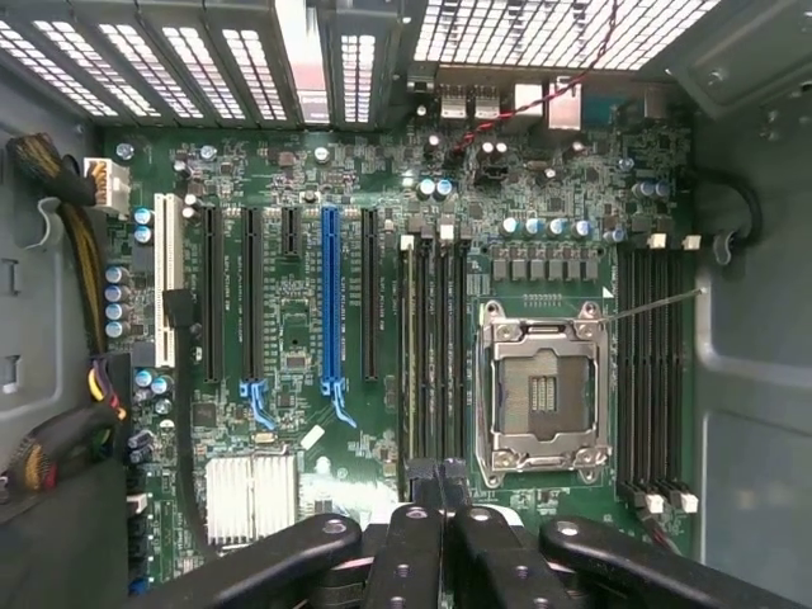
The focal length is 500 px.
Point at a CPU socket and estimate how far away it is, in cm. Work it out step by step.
Location: (542, 368)
Edges: (541, 318), (542, 470)
Span in pixels = √((542 − 541)² + (470 − 318)²) = 152 px
Actual span ≈ 8.4 cm
Depth = focal length × actual span ÷ span in pixels = 500 × 8.4 ÷ 152 = 27.6 cm
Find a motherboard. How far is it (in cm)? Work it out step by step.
Location: (404, 291)
Edges: (132, 356), (689, 342)
Span in pixels = √((689 − 132)² + (356 − 342)²) = 557 px
Actual span ≈ 30.5 cm
Depth = focal length × actual span ÷ span in pixels = 500 × 30.5 ÷ 557 = 27.4 cm
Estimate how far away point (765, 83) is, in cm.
20.2
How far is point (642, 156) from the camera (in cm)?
28.4
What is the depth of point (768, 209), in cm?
24.0
